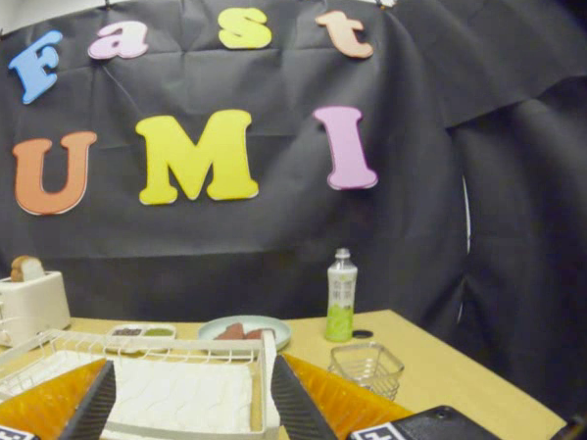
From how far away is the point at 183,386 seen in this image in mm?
376

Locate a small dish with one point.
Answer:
[142,332]

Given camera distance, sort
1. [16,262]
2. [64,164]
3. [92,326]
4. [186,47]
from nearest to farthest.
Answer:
[16,262] → [92,326] → [64,164] → [186,47]

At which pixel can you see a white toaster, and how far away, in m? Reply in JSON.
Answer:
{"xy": [27, 305], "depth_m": 0.452}

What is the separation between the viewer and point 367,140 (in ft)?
3.204

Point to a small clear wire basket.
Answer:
(366, 367)

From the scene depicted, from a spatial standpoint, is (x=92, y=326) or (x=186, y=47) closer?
(x=92, y=326)

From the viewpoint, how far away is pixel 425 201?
0.993 meters

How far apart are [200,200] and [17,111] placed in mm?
785

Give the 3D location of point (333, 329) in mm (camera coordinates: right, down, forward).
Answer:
(95, 253, 617)

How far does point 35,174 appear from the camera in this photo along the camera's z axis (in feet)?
2.466

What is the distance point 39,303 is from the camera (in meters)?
0.498

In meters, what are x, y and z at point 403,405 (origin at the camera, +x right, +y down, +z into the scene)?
(0.174, 0.270, 0.335)

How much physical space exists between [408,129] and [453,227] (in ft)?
1.305

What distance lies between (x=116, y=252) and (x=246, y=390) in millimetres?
661

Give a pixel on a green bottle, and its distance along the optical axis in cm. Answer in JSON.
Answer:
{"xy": [339, 296], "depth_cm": 61.9}

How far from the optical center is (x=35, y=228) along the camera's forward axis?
0.750 m

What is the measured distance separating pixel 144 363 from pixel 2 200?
838mm

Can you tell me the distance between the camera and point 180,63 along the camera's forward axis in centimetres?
88.9

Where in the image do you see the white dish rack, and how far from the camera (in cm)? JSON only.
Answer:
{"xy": [145, 381], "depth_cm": 37.5}

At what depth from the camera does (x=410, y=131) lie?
3.293 ft

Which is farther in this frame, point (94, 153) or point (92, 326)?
point (94, 153)
